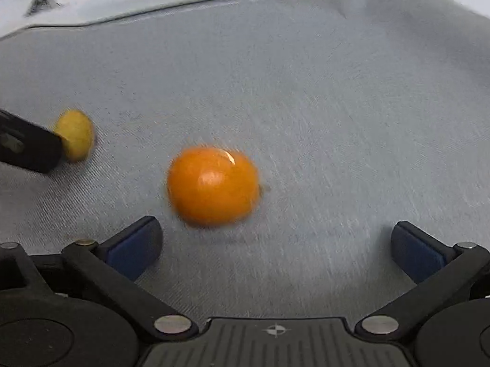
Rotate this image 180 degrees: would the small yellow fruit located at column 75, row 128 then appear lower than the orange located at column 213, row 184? yes
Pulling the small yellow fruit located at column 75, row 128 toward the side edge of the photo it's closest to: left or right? left
